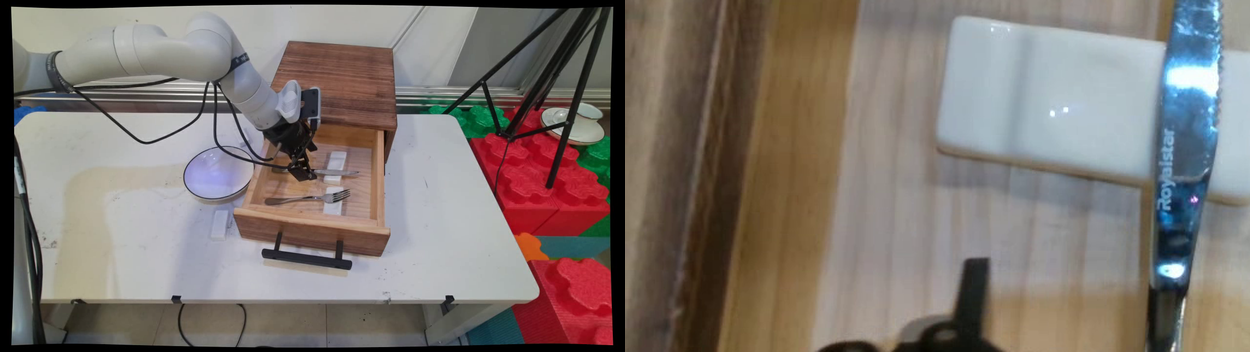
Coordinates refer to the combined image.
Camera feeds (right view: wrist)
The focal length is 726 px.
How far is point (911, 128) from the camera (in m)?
0.255
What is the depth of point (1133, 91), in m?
0.224
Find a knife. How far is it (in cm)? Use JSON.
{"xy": [1189, 94], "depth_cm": 21.9}
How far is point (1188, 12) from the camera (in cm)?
22.9
